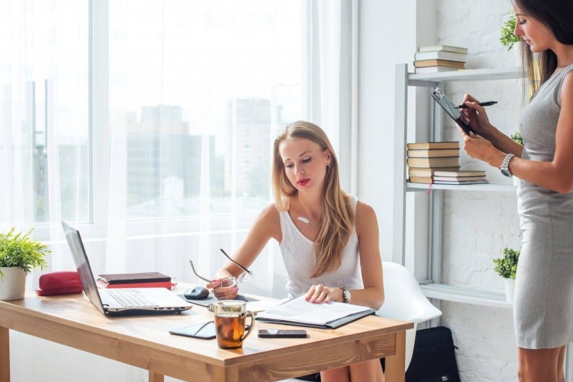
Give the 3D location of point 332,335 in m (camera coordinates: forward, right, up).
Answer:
(1.77, 0.10, -0.32)

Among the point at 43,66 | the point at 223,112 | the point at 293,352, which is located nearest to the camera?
the point at 293,352

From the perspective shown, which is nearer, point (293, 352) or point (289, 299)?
point (293, 352)

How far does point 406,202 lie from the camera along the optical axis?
3.46m

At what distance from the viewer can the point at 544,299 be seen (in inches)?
82.2

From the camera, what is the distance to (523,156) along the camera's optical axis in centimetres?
223

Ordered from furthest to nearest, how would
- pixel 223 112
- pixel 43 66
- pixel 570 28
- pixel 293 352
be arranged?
pixel 223 112 → pixel 43 66 → pixel 570 28 → pixel 293 352

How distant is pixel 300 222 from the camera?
2.59 m

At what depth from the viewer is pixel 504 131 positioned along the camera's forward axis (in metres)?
3.42

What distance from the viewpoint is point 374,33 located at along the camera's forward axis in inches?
148

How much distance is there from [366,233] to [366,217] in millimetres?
57

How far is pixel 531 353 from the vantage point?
211cm

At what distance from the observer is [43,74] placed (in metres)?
2.83

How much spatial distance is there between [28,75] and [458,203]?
194cm

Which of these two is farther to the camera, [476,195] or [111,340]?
[476,195]

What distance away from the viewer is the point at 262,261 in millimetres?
3511

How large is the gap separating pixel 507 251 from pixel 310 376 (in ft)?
3.69

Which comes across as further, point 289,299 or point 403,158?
point 403,158

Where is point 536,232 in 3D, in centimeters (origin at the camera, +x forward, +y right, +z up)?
(210, 67, -11)

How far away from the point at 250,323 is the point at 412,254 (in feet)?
6.07

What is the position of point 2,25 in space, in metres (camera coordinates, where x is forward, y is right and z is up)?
(2.71, -0.97, 0.57)

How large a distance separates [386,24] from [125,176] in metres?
1.48

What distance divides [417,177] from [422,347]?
29.7 inches
